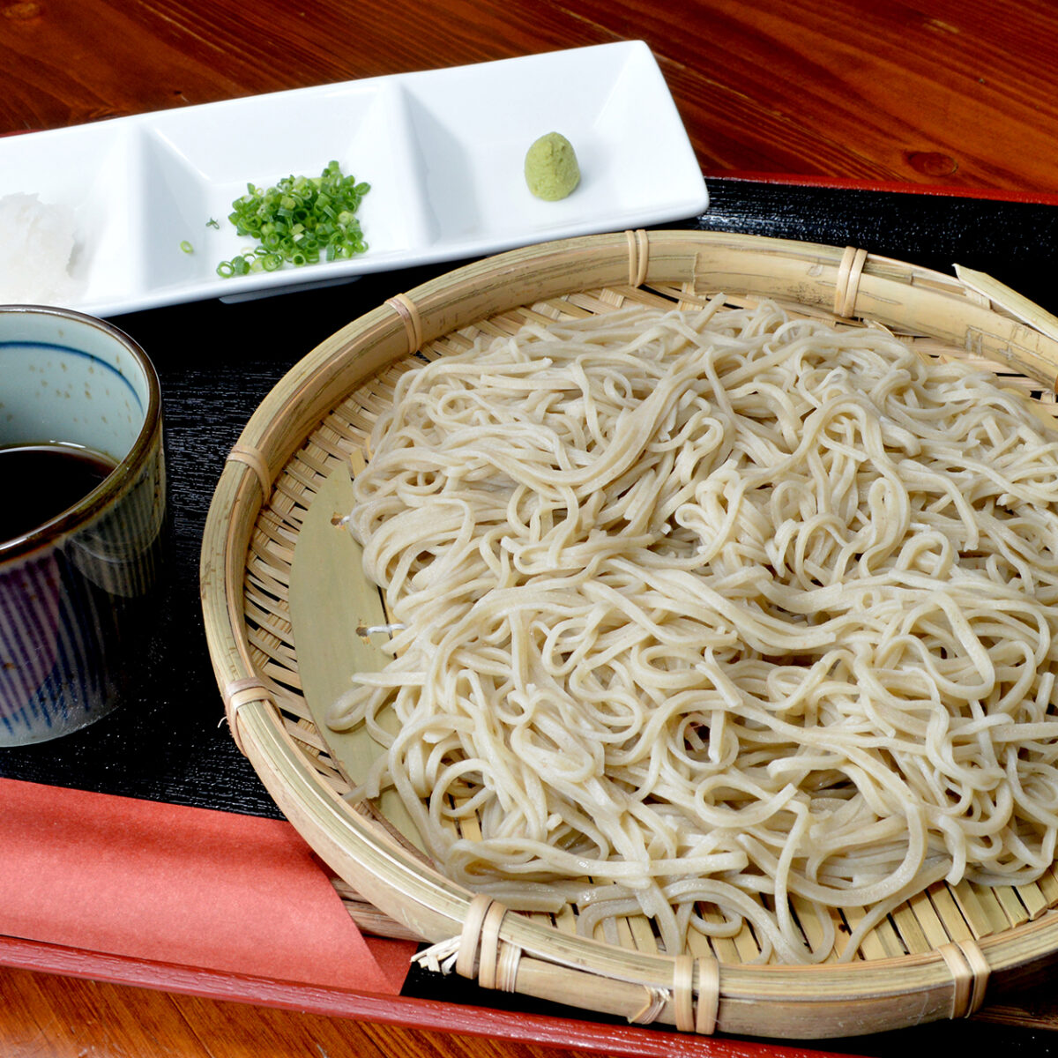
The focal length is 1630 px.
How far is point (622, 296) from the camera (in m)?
0.43
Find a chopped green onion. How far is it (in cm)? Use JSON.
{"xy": [297, 221], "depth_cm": 45.9}
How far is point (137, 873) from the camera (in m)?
0.34
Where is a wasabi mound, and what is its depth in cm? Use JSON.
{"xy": [551, 167], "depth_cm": 47.0}
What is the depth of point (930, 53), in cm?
56.6
